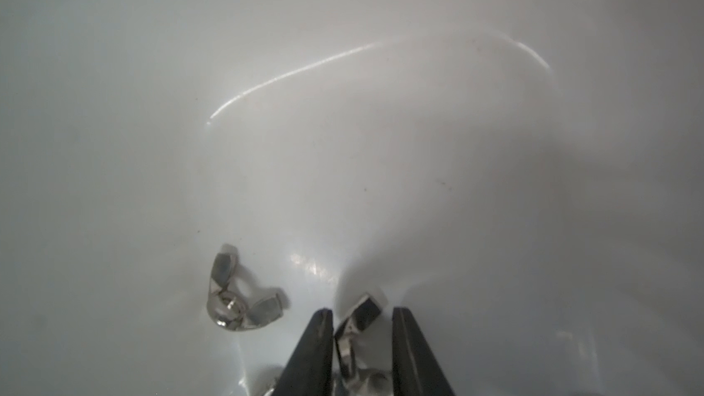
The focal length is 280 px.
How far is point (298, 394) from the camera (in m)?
0.061
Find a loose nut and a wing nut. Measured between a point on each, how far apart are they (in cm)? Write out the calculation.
Loose nut: pixel (237, 300), depth: about 11.3 cm
Wing nut: pixel (358, 326), depth: about 9.6 cm
Offset across the image: about 5.0 cm
Depth offset = 11.3 - 9.6 = 1.7 cm
Distance = sqrt(offset across the image^2 + depth offset^2) = sqrt(5.0^2 + 1.7^2) = 5.3 cm
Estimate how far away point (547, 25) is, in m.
0.083
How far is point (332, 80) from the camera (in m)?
0.100
